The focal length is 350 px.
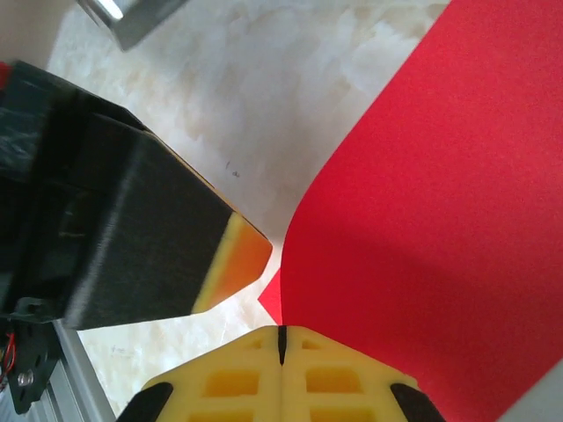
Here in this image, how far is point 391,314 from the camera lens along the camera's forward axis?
0.430 ft

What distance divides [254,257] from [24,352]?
0.996ft

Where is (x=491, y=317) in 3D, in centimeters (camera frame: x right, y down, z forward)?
(6.8, 3.4, 11.2)

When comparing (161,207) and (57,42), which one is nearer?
(161,207)

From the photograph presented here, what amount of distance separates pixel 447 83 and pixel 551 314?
89mm

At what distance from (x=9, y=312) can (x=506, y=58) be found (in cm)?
17.8

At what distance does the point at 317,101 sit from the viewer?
0.562ft

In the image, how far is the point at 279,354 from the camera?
0.243ft

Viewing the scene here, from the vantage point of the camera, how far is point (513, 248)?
0.366ft

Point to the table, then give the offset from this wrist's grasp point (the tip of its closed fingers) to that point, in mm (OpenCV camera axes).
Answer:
(264,79), offset (-10, -112, 103)

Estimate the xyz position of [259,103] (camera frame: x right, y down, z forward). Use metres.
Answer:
(-0.013, -0.063, 0.195)

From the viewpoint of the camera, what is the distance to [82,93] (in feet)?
0.28

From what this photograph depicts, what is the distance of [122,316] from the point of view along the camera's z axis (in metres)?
0.10

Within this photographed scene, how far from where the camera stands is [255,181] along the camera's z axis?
0.19 meters

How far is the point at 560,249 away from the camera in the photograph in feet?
0.34

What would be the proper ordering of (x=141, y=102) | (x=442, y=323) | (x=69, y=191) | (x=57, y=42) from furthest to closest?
1. (x=57, y=42)
2. (x=141, y=102)
3. (x=442, y=323)
4. (x=69, y=191)

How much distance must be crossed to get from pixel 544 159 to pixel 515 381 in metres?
0.07

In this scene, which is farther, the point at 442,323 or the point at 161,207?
the point at 442,323
